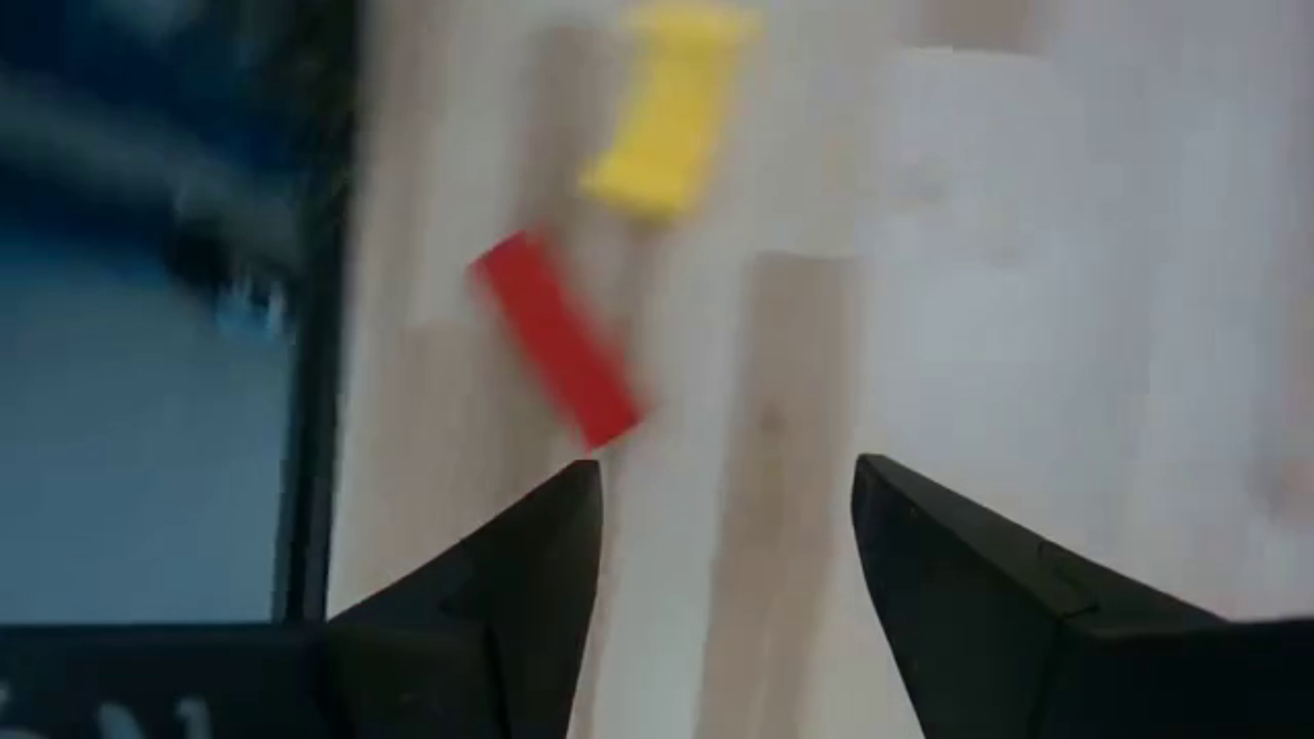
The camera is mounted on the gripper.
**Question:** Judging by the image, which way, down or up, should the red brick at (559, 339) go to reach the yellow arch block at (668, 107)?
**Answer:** Up

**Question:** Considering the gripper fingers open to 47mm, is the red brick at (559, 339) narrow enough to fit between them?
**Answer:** Yep

